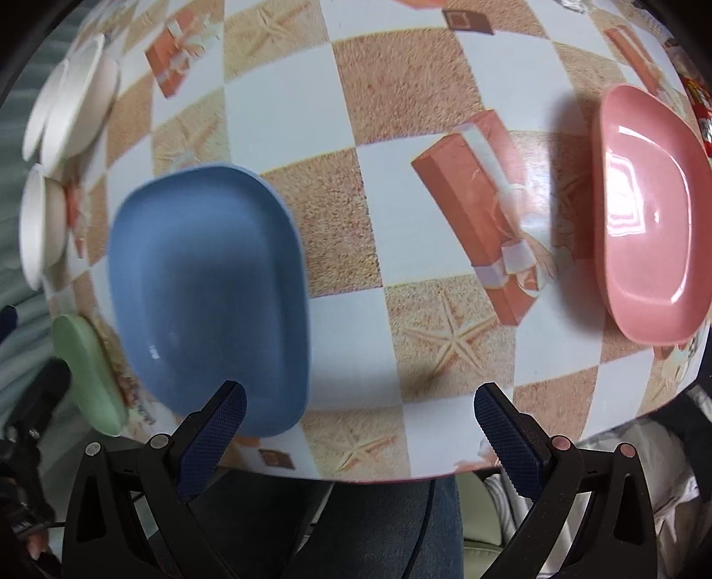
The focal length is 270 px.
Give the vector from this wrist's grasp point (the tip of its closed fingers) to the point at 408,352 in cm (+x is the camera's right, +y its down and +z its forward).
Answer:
(2.6, -1.0, 1.8)

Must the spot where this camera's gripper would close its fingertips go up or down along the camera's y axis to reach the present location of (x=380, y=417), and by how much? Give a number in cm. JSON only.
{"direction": "down", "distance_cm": 3.4}

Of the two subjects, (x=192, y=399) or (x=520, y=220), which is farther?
(x=192, y=399)

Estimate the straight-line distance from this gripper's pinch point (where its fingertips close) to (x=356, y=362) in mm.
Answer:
24

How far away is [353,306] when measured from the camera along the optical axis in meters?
0.144

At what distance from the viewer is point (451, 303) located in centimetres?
13.6

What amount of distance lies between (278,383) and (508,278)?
146 mm

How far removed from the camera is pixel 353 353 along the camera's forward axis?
152 mm

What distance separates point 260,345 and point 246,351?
12mm

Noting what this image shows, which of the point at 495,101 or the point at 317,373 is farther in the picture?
the point at 317,373

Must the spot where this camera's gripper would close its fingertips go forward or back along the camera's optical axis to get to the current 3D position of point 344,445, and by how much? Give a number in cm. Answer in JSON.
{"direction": "forward", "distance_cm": 4.2}

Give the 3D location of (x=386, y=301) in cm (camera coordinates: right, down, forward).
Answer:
(1.4, -0.1, 14.1)

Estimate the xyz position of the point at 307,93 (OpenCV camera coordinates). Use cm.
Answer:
(-2.7, -11.2, 11.5)

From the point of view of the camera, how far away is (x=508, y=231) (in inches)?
4.75

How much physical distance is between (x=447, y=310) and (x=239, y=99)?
172 mm

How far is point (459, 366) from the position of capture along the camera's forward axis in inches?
5.69

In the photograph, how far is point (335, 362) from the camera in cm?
15.5

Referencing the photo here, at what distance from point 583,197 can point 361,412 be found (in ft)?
0.606

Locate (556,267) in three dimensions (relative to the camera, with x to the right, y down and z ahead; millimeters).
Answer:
(107, -20, 121)

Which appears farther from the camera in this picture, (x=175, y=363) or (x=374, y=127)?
(x=175, y=363)

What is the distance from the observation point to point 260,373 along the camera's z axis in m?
0.164

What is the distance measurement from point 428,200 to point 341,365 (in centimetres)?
10.0

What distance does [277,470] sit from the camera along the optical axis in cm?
18.8

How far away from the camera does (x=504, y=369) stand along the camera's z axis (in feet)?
0.462

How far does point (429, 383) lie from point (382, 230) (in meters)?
0.088
